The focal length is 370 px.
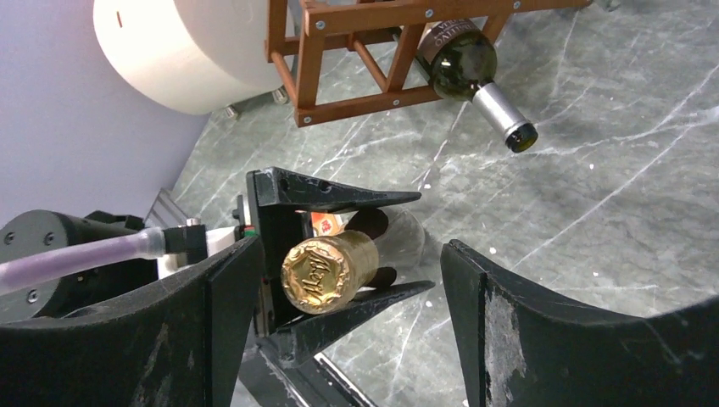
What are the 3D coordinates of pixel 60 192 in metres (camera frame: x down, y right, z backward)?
(-0.016, -0.536, -0.638)

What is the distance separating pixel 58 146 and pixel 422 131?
599 mm

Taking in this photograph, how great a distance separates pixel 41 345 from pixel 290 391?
0.497 meters

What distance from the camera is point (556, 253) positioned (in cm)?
36.9

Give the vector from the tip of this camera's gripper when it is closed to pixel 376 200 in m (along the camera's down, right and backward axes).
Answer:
(-0.020, 0.013, -0.104)

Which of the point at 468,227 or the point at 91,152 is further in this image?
the point at 91,152

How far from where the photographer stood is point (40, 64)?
1.797ft

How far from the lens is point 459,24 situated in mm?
366

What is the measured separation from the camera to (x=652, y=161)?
346 mm

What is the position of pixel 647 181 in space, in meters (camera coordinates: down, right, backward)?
(-0.019, 0.266, -0.345)

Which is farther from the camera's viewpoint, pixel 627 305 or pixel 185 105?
pixel 185 105

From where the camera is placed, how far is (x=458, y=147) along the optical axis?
45.4cm

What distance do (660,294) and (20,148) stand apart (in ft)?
2.811

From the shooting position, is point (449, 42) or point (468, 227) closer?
point (449, 42)

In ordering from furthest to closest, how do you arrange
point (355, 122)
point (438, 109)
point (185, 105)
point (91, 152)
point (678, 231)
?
point (91, 152)
point (185, 105)
point (355, 122)
point (438, 109)
point (678, 231)

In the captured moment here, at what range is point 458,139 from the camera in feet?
1.498

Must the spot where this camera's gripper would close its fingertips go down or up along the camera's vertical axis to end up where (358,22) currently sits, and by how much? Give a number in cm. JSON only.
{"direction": "up", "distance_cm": 17.1}

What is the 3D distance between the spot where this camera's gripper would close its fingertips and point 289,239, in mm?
86

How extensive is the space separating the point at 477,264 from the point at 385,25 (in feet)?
0.911

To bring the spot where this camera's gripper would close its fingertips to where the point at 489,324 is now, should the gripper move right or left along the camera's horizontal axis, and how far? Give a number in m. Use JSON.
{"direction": "right", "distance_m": 0.037}

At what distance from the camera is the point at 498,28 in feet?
1.299

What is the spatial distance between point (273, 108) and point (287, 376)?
436 mm

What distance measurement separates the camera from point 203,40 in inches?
18.71

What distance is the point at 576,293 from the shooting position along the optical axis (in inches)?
13.85

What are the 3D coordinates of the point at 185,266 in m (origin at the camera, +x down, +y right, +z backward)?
(0.026, -0.074, -0.149)

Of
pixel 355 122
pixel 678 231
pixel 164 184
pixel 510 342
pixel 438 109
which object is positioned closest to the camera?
pixel 510 342

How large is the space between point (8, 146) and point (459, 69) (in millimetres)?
674
